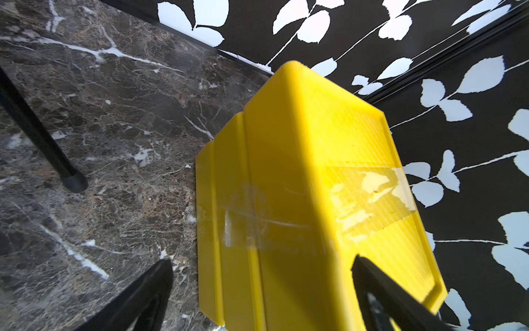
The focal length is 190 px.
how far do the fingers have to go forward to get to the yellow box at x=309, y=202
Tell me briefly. 1.3 in in the pointing direction.
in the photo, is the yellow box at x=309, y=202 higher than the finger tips Yes.
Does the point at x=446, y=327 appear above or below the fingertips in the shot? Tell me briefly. The point at x=446, y=327 appears below the fingertips in the shot.
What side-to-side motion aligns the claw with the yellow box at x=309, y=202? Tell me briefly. Best guess: 1.2 in right.
